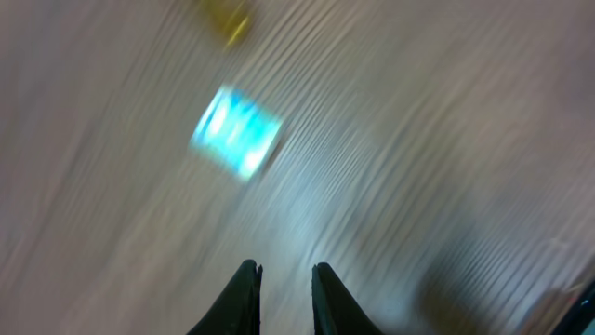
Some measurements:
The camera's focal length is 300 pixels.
please estimate depth for the point at (444, 241) -> 271 millimeters
Please report the distance between the lens and the point at (516, 300). -> 257 millimeters
Give the depth of the point at (414, 76) relative to the camera. -> 289 millimeters
what's the real distance the point at (516, 300) to the point at (448, 313) -> 57 millimeters
Is the point at (448, 313) more than 100 millimeters from where the picture was taken? Write 1 for yes and 0 for no. -> 1
Distance from camera: which is greater, the point at (583, 125) or the point at (76, 195)? -> the point at (76, 195)
